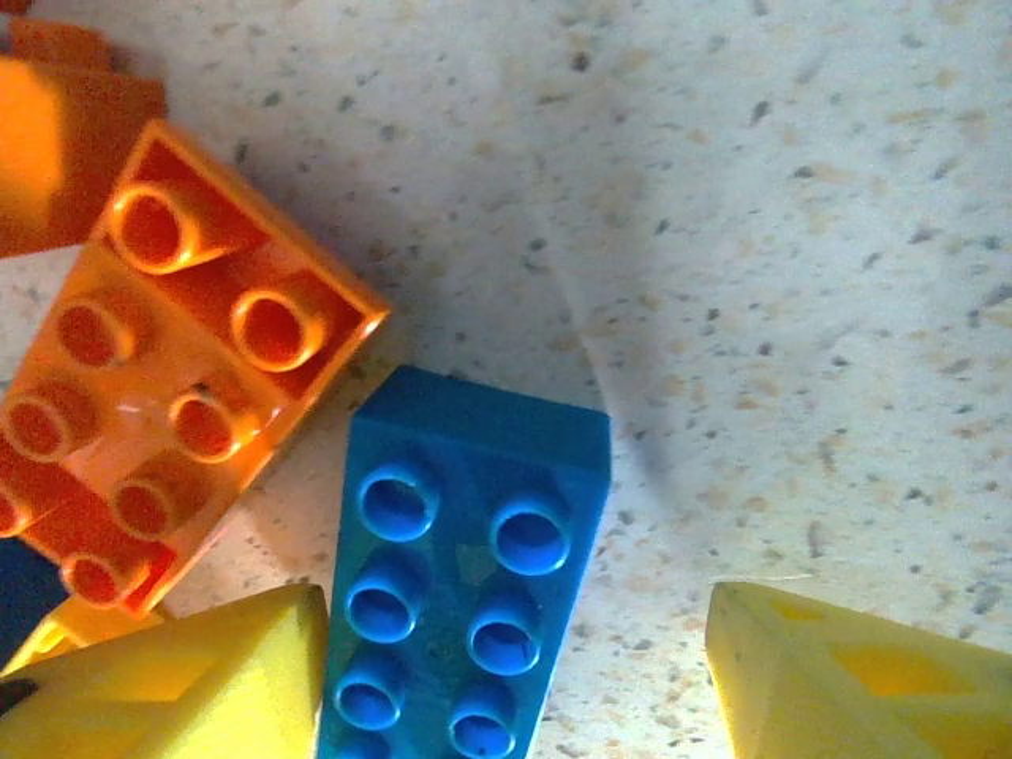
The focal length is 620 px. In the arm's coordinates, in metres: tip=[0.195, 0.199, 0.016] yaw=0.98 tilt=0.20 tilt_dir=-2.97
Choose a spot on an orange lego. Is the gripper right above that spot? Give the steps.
Orange lego: pixel (201, 324)
Where the gripper would land: (517, 615)
Error right in the picture ~ -0.034 m
Error up in the picture ~ 0.047 m
Picture right, in the arm's axes = (cos(yaw), sin(yaw)) = (cos(0.98), sin(0.98)) = (0.557, 0.830)
Picture up, in the arm's axes = (-sin(yaw), cos(yaw)) = (-0.830, 0.557)
Move = error right * picture right + error up * picture up = -0.034 * (0.557, 0.830) + 0.047 * (-0.830, 0.557) = (-0.058, -0.002) m
New position = tip + move = (0.195, 0.199) + (-0.058, -0.002) = (0.137, 0.197) m
Length of the move = sqrt((-0.058)**2 + (-0.002)**2) = 0.058 m
Lined up (within 0.02 m)? 0.058 >= 0.02, so no
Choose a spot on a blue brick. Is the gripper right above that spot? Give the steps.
Blue brick: pixel (476, 486)
Where the gripper would land: (517, 615)
Error right in the picture ~ -0.003 m
Error up in the picture ~ 0.027 m
Picture right, in the arm's axes = (cos(yaw), sin(yaw)) = (cos(0.98), sin(0.98)) = (0.557, 0.830)
Picture up, in the arm's axes = (-sin(yaw), cos(yaw)) = (-0.830, 0.557)
Move = error right * picture right + error up * picture up = -0.003 * (0.557, 0.830) + 0.027 * (-0.830, 0.557) = (-0.024, 0.013) m
New position = tip + move = (0.195, 0.199) + (-0.024, 0.013) = (0.171, 0.212) m
Length of the move = sqrt((-0.024)**2 + 0.013**2) = 0.027 m
Lined up (within 0.02 m)? 0.027 >= 0.02, so no
